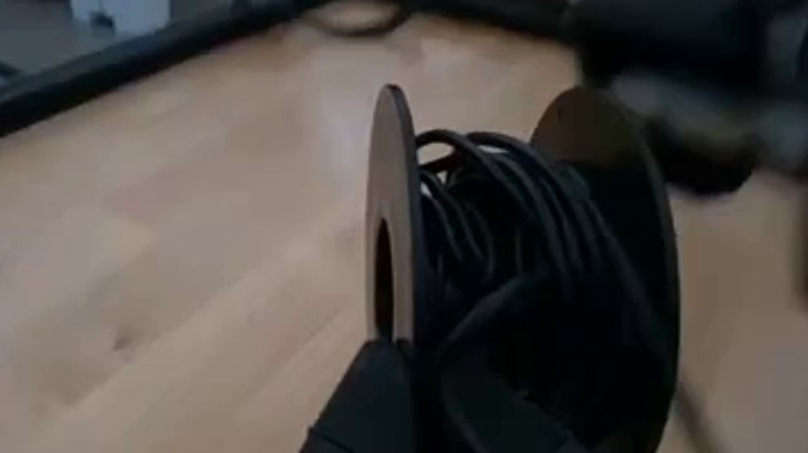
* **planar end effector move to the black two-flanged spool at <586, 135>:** right by 3.2 cm, up by 2.9 cm
